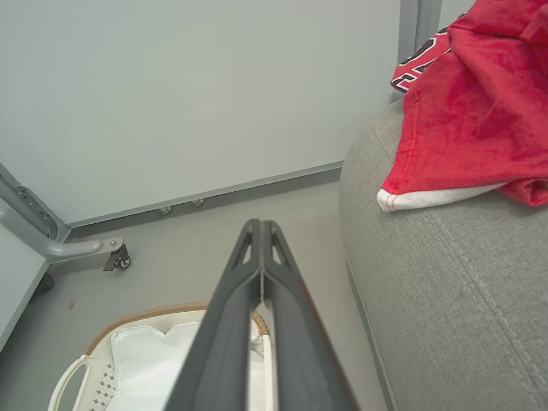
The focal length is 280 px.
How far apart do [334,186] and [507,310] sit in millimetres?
609

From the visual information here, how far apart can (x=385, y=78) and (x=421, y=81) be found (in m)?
0.370

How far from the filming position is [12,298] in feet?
1.854

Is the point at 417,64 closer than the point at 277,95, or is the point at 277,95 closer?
the point at 417,64

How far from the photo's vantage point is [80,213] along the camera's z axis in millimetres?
758

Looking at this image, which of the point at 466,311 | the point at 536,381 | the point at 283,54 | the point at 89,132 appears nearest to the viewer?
the point at 536,381

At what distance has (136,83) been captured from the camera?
55.1 centimetres

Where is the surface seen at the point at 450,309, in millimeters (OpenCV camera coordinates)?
(124, 74, 204)

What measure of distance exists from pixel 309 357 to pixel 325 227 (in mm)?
632

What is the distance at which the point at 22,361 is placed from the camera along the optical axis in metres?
0.571

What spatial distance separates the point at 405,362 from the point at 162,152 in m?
0.626

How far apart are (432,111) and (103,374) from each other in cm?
56.9

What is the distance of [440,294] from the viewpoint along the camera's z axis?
8.40 inches

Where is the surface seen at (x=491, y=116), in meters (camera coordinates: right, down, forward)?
(0.161, -0.066, 0.214)

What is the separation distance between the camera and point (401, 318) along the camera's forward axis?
0.824 feet

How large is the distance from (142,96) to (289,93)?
1.036 feet

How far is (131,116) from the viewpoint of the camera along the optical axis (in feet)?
1.956

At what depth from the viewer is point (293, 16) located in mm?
510

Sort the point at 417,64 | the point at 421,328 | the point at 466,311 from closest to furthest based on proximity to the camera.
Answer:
the point at 466,311 < the point at 421,328 < the point at 417,64

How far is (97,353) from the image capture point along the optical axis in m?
0.410

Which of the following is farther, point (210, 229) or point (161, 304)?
point (210, 229)

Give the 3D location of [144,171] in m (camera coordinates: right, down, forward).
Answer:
(-0.332, -0.087, 0.692)

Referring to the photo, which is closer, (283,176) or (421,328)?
(421,328)
